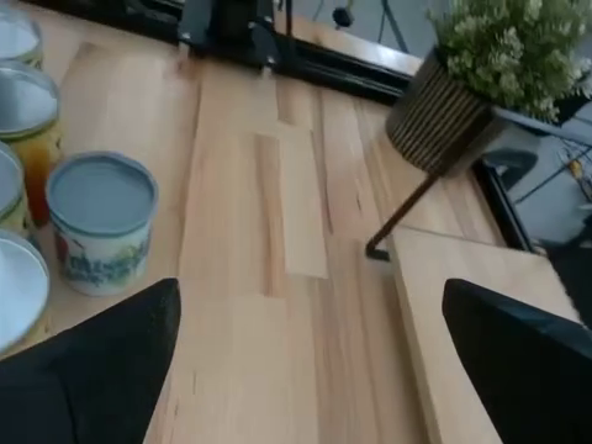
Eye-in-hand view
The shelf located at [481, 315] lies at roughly 4 inches from the camera.
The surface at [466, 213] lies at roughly 20 inches from the camera.
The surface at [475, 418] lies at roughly 11 inches from the camera.
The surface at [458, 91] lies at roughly 18 inches from the camera.
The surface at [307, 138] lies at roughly 19 inches from the camera.
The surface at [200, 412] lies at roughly 10 inches from the camera.
